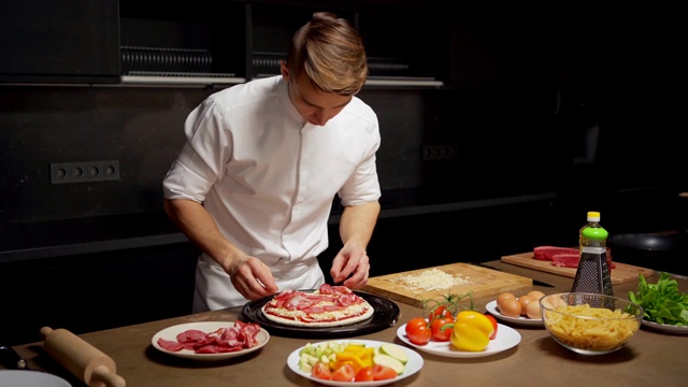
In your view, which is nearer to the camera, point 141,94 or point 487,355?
point 487,355

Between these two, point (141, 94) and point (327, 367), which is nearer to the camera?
point (327, 367)

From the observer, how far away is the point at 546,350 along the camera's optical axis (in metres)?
1.65

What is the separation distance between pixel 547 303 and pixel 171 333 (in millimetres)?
808

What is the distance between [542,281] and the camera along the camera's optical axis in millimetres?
2277

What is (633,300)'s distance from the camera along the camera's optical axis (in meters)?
1.84

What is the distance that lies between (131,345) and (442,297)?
0.78 meters

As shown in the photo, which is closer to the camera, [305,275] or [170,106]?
[305,275]

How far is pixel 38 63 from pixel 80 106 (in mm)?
461

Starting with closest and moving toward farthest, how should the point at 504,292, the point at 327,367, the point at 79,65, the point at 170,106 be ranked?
the point at 327,367
the point at 504,292
the point at 79,65
the point at 170,106

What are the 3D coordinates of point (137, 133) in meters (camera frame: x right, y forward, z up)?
(-0.96, 3.70, 0.28)

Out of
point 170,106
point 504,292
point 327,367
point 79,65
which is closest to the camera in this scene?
point 327,367

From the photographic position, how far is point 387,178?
455 cm

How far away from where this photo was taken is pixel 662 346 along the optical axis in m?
1.68

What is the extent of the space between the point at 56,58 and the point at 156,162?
78 cm

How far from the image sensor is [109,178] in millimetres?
3627

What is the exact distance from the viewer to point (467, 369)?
154cm

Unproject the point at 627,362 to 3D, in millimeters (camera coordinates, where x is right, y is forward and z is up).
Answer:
(564, 1584, -337)

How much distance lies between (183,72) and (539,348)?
2.42 m

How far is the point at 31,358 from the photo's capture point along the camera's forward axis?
159 cm

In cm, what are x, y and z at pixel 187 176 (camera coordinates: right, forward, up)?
(-42, 211, 4)

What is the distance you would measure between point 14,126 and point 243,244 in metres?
1.62

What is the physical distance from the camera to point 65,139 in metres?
3.52
